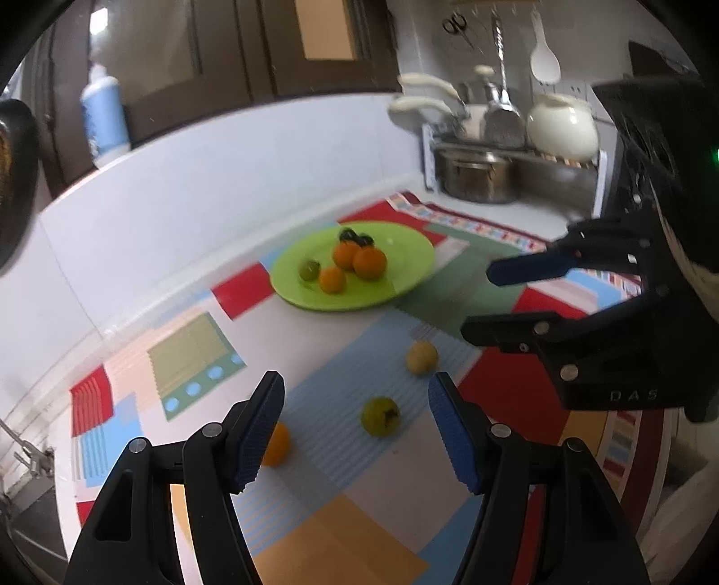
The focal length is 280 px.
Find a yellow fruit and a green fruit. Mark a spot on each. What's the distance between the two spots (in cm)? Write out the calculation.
Yellow fruit: at (421, 357), depth ≈ 21.1 cm
Green fruit: at (380, 415), depth ≈ 17.4 cm
Difference across the image ≈ 4.8 cm
Depth difference = 21.1 - 17.4 = 3.7 cm
Straight-line distance = √(difference across the image² + depth difference²) = √(4.8² + 3.7²) = 6.1 cm
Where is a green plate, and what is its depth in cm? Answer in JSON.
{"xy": [404, 269], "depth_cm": 33.1}
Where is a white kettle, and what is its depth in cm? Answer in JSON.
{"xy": [561, 128], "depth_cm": 30.0}
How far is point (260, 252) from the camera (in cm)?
39.2
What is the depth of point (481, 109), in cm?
40.6
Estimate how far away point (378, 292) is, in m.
0.299
